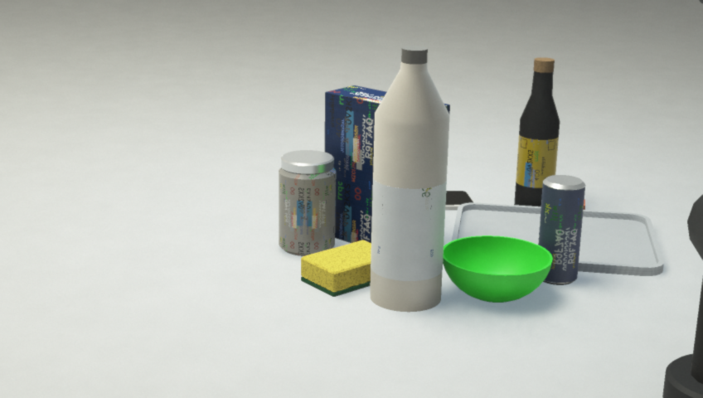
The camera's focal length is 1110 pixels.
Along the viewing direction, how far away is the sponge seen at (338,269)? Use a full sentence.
The depth of the sponge seen at (338,269) is 1.37 m.
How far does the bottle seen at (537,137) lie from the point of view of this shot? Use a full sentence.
The distance from the camera to the bottle seen at (537,137) comes out to 1.66 m.
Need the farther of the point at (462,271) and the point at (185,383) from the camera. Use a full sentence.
Between the point at (462,271) and the point at (185,383), the greater distance from the camera belongs to the point at (462,271).
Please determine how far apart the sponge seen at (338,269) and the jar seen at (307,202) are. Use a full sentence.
Going straight from the sponge seen at (338,269) to the jar seen at (307,202) covers 0.14 m.
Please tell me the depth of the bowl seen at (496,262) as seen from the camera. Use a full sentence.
The distance from the camera to the bowl seen at (496,262) is 1.44 m.
